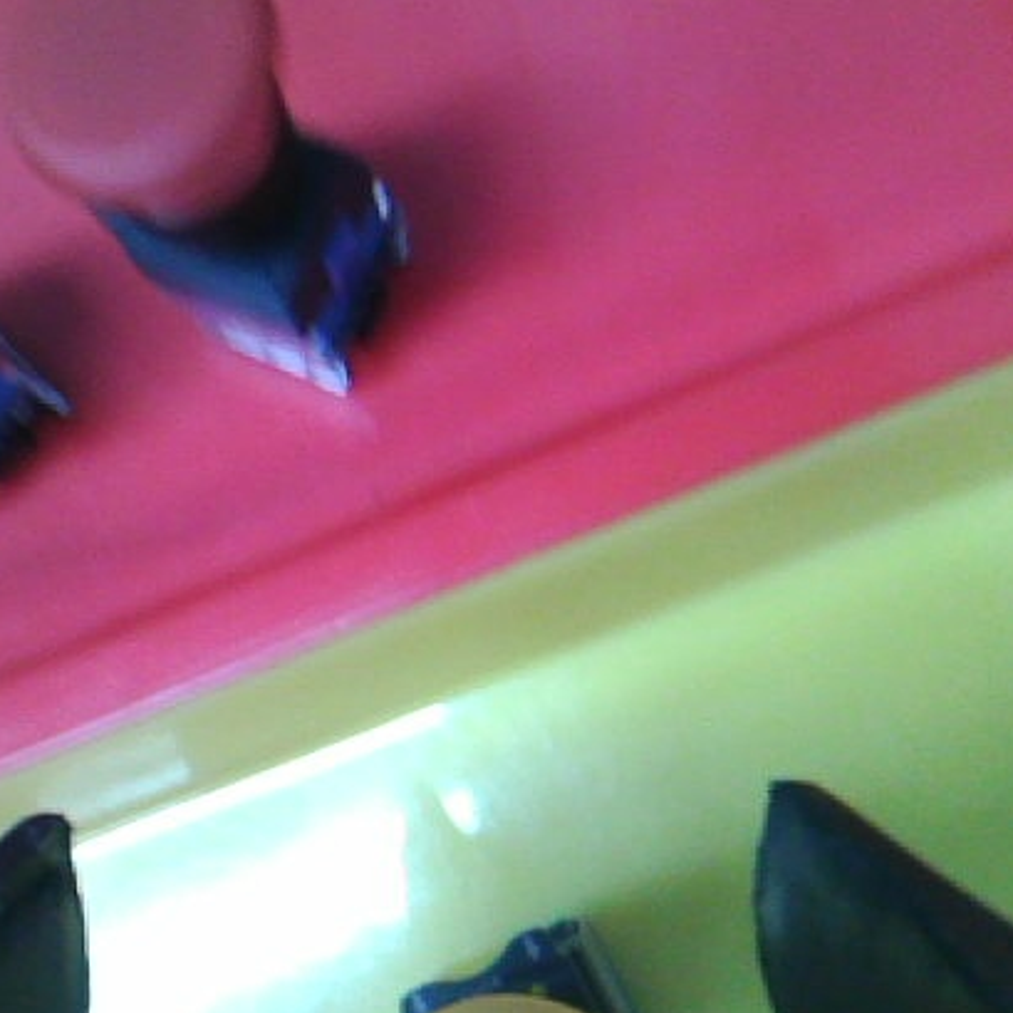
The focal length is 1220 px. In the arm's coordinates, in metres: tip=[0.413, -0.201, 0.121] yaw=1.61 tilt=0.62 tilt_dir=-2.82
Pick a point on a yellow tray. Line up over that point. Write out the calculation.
Yellow tray: at (939, 615)
Where the gripper would land: (546, 876)
Gap right in the image ≈ 0.068 m
Gap up in the image ≈ 0.043 m
Image right, in the arm's axes = (cos(yaw), sin(yaw)) = (cos(1.61), sin(1.61)) = (-0.039, 0.999)
Image up, in the arm's axes = (-sin(yaw), cos(yaw)) = (-0.999, -0.039)
Move = gap right × image right + gap up × image up = 0.068 × (-0.039, 0.999) + 0.043 × (-0.999, -0.039) = (-0.046, 0.066) m
Target = tip + move = (0.413, -0.201) + (-0.046, 0.066) = (0.367, -0.135) m
Distance to move = √((-0.046)² + 0.066²) = 0.080 m
Already lined up (within 0.02 m)? 0.080 ≥ 0.02, so no
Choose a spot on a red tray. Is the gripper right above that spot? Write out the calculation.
Red tray: at (719, 229)
Where the gripper would land: (546, 876)
Gap right in the image ≈ 0.037 m
Gap up in the image ≈ 0.116 m
Image right, in the arm's axes = (cos(yaw), sin(yaw)) = (cos(1.61), sin(1.61)) = (-0.039, 0.999)
Image up, in the arm's axes = (-sin(yaw), cos(yaw)) = (-0.999, -0.039)
Move = gap right × image right + gap up × image up = 0.037 × (-0.039, 0.999) + 0.116 × (-0.999, -0.039) = (-0.117, 0.032) m
Target = tip + move = (0.413, -0.201) + (-0.117, 0.032) = (0.296, -0.169) m
Distance to move = √((-0.117)² + 0.032²) = 0.121 m
Lined up (within 0.02 m)? 0.121 ≥ 0.02, so no
